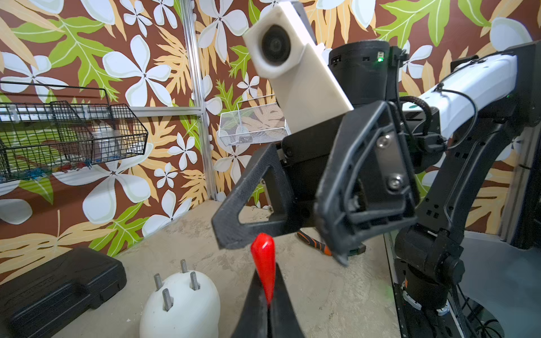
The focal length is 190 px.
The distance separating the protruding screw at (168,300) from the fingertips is ten inches.
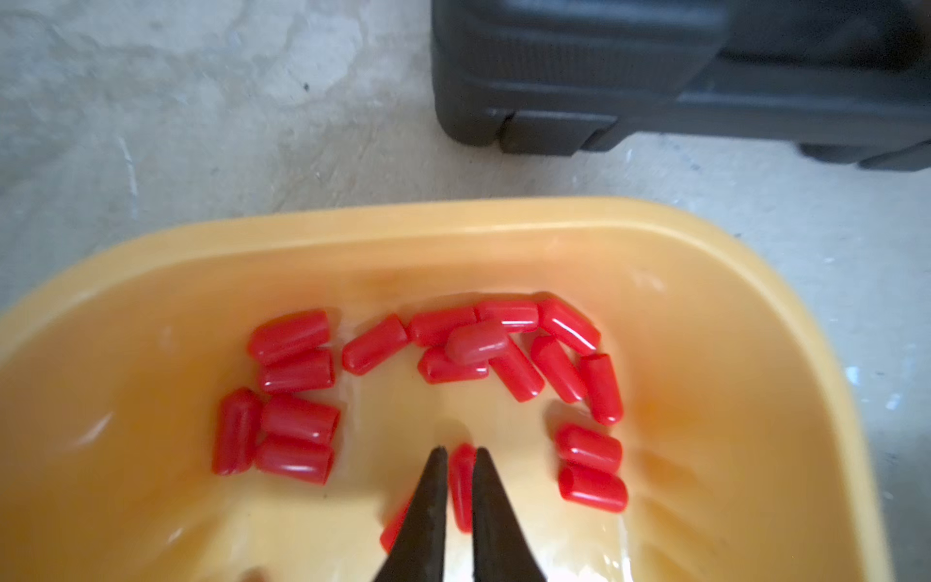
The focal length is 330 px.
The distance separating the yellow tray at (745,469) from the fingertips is three inches.
